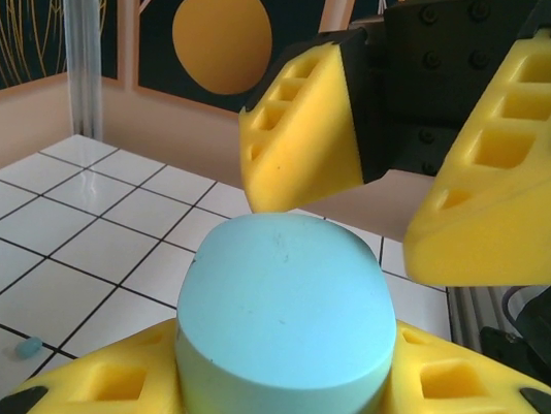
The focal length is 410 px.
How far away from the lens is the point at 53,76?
0.698 meters

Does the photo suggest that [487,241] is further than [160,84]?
No

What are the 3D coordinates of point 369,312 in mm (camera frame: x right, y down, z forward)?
(16, 18, 70)

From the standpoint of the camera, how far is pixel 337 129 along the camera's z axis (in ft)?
0.483

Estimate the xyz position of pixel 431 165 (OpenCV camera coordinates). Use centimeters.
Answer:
(6.3, -1.7, 16.6)

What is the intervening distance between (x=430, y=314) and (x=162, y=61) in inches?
23.49

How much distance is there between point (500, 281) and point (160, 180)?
0.650 metres

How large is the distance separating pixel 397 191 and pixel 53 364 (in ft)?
1.850

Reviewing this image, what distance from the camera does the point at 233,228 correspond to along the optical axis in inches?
3.44

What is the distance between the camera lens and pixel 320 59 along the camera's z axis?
0.138m

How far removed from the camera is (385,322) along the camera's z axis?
0.228 ft

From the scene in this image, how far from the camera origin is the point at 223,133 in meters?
0.749

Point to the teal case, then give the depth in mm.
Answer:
(287, 332), 64 mm

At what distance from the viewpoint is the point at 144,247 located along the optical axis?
0.544m

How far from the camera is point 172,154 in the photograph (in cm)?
79.4

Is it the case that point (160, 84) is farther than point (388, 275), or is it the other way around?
point (160, 84)

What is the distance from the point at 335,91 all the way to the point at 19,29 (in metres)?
0.659

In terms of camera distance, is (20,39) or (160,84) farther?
(160,84)
